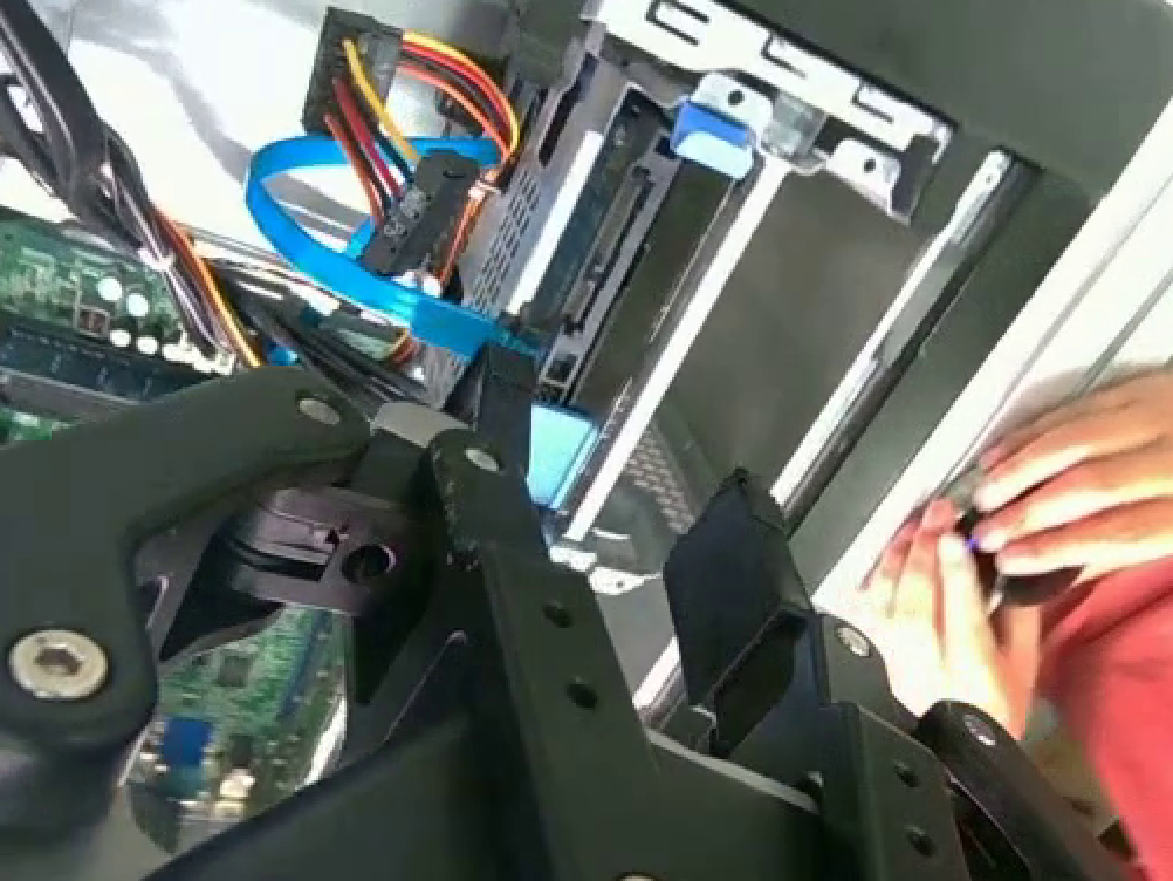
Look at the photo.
Compute the real length of the black connector near [424, 216]. Use m. Answer: 0.024 metres
Say the depth of the black connector near [424, 216]. Use m. Answer: 0.161 metres
